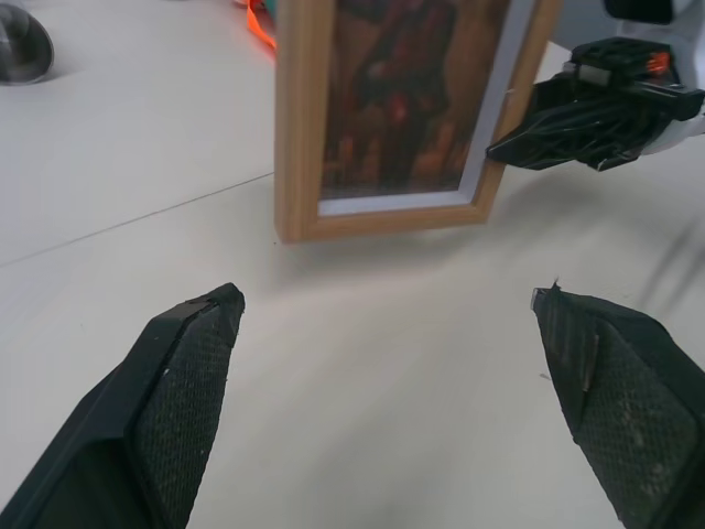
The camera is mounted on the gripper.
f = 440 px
Looking through the camera, the spot at (x=531, y=203) is about 13.7 in away.
Along the camera's viewing axis, the spot at (x=633, y=157) is 9.1 in out.
The actual distance between the spot at (x=513, y=128) and the spot at (x=185, y=358) is close to 8.2 in.
From the viewpoint of this photo, the spot at (x=513, y=128) is 8.9 in away.
In this image, the depth of the spot at (x=185, y=358) is roughly 2.9 in.
